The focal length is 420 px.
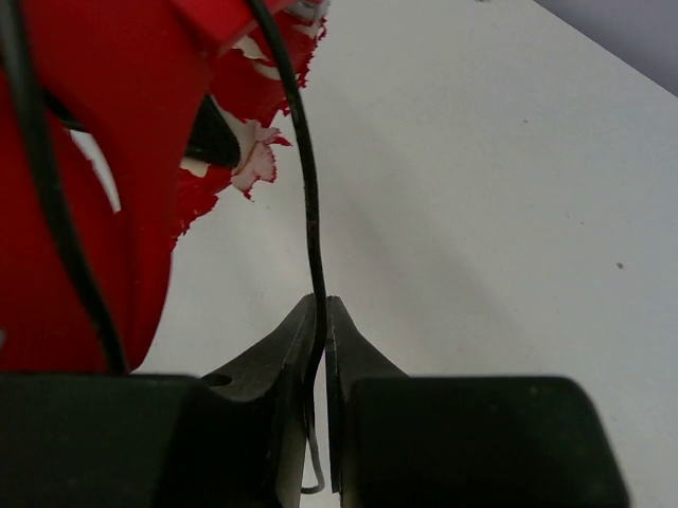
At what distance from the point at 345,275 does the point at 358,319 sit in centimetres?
5.0

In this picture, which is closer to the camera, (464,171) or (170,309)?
(170,309)

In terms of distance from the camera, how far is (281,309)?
1.396ft

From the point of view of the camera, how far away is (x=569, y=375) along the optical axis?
360 mm

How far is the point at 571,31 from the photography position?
569 mm

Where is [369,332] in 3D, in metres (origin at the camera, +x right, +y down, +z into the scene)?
(0.029, 0.070, 0.402)

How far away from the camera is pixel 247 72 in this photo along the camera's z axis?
5.94 inches

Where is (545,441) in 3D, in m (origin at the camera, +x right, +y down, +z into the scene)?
(0.016, 0.014, 0.032)

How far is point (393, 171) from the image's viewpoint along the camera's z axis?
492 millimetres

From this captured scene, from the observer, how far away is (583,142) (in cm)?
47.6

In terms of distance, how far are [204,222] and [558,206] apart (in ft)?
1.304

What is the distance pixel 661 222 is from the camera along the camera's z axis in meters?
0.416

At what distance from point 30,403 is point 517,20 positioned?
0.725m

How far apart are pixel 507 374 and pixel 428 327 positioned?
80 mm

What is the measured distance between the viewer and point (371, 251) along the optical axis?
0.445 meters

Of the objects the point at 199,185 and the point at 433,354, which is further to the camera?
the point at 433,354

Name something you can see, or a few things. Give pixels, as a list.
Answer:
- thin black cable (307,179)
